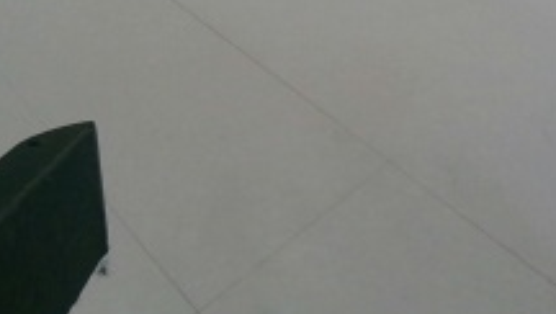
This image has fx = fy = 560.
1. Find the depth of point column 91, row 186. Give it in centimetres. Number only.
9.2
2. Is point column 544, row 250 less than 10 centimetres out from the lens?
No.
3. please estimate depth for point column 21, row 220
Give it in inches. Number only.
2.8
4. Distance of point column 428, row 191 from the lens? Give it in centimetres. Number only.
21.3
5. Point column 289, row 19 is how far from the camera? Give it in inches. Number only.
11.1
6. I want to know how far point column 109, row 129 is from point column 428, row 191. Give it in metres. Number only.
0.132
